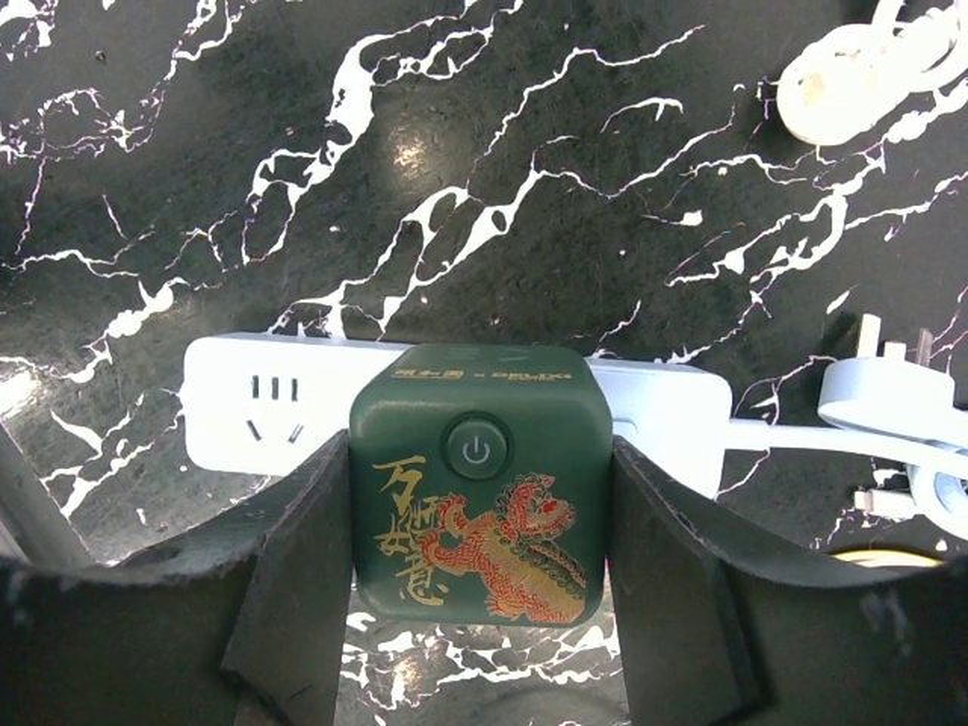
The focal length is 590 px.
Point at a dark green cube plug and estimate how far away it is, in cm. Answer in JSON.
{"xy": [481, 442], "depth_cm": 12.1}
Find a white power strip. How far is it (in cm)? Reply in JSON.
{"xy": [263, 397], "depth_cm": 18.8}
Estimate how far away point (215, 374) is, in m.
0.187
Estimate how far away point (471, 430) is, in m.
0.121
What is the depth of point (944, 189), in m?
0.198
